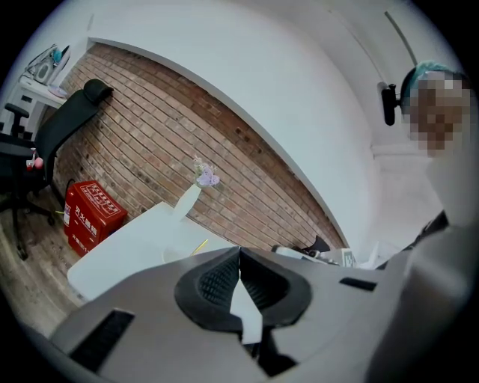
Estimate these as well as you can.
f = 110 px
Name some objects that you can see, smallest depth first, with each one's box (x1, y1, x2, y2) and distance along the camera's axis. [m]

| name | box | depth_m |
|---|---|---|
| purple flower | [196, 165, 220, 187] | 0.504 |
| white vase | [173, 184, 201, 222] | 0.537 |

